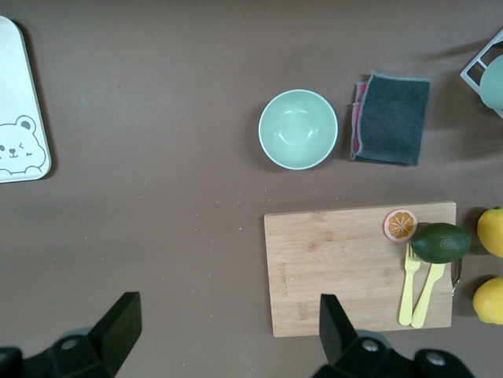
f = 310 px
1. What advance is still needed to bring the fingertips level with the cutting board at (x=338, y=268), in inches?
Roughly 14.2 inches.
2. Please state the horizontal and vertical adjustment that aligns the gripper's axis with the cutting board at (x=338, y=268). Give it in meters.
0.165 meters right, 0.121 meters down.
